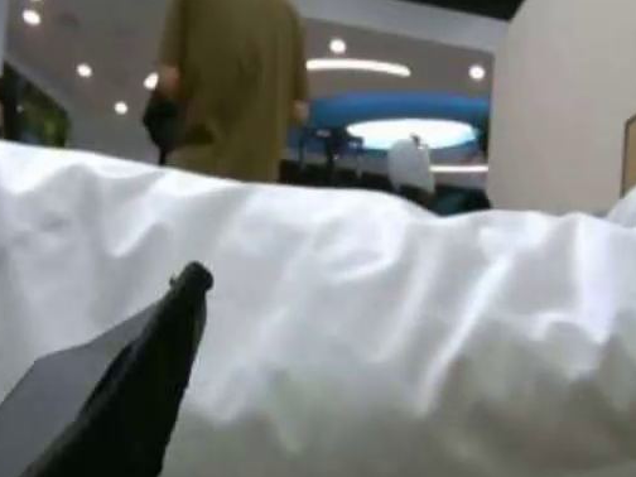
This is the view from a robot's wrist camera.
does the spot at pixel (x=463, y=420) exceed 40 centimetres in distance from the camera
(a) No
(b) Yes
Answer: a
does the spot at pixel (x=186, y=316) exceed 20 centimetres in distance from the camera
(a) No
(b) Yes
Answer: a
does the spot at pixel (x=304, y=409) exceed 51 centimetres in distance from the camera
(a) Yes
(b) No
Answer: b
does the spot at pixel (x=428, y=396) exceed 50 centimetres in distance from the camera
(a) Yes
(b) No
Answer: b
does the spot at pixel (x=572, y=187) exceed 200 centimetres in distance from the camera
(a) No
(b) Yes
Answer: b
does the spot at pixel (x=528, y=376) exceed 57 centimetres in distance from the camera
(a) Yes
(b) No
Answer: b
